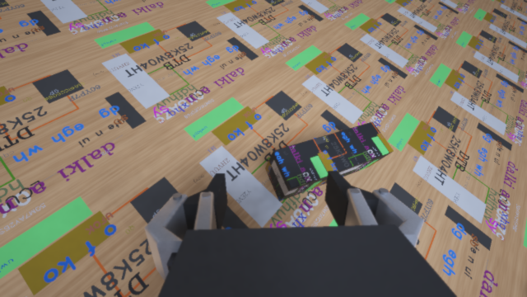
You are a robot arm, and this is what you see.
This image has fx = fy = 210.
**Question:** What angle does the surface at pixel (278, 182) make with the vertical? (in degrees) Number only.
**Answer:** 0

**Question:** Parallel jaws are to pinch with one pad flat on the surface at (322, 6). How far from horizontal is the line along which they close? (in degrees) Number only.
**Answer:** 90

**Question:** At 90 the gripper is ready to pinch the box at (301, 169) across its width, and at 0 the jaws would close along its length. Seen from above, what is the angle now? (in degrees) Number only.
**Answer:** 21

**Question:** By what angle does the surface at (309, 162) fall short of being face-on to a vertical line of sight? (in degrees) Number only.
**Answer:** 0

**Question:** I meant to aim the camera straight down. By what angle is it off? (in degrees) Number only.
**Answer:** 30

